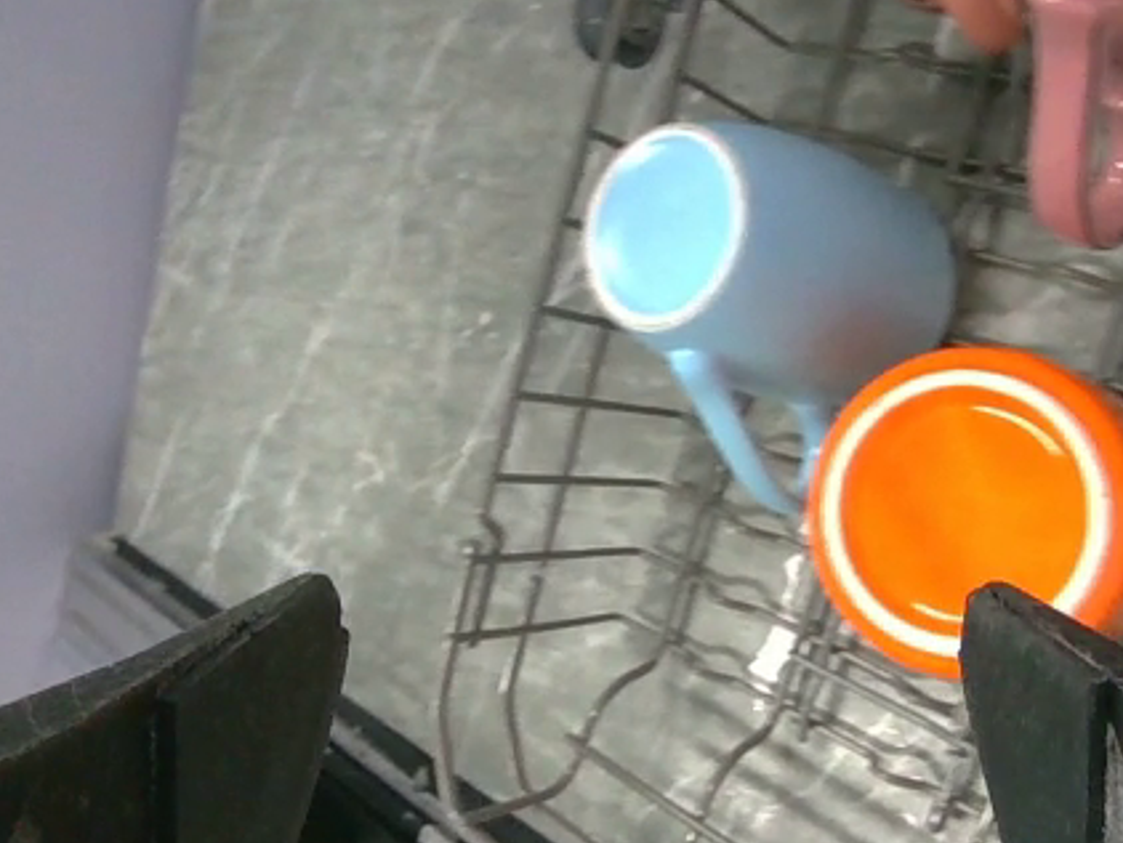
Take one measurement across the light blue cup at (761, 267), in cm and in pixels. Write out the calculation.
Actual size ≈ 8.3 cm
Edges: (677, 371), (850, 159)
Size in pixels = √((850 - 677)² + (371 - 159)²) = 274 px
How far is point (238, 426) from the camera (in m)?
0.61
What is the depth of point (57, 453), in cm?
69.5
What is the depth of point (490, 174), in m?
0.49
